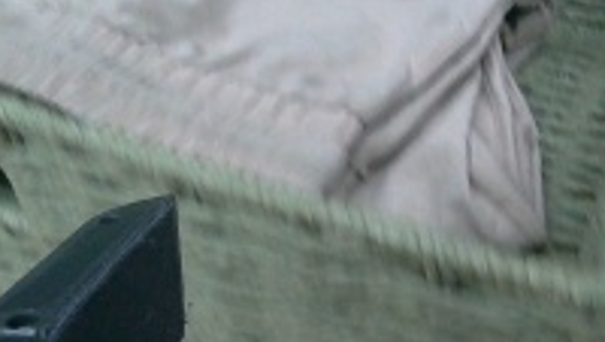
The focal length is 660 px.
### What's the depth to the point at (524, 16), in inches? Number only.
11.8

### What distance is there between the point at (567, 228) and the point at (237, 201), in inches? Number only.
6.7

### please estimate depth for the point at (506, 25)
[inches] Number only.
11.7

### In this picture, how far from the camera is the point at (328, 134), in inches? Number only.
9.9

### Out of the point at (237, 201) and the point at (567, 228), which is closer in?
point at (237, 201)

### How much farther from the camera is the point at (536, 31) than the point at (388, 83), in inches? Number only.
2.0

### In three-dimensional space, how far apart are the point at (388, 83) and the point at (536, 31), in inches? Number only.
3.9

